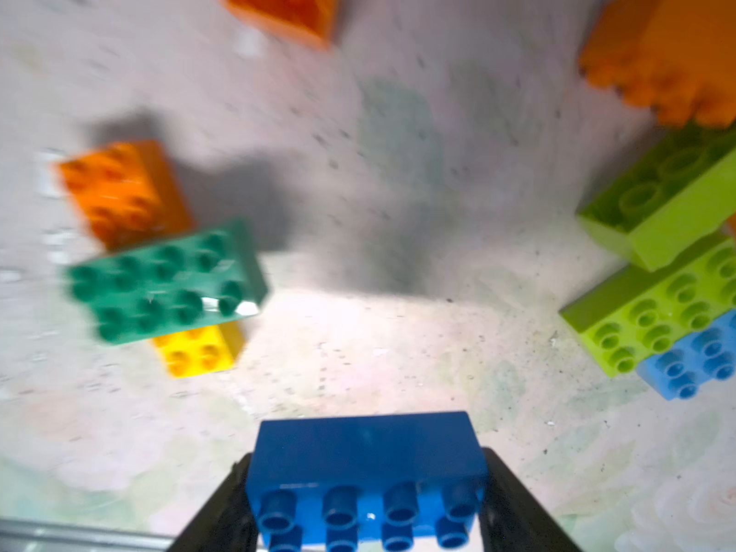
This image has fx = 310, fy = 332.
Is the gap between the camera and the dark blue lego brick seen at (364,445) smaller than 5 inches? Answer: Yes
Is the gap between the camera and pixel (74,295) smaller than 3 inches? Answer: No
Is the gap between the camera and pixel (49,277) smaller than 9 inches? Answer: Yes
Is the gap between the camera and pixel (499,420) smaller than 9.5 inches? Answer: Yes
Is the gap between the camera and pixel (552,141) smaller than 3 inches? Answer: No
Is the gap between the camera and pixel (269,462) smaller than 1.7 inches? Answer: No
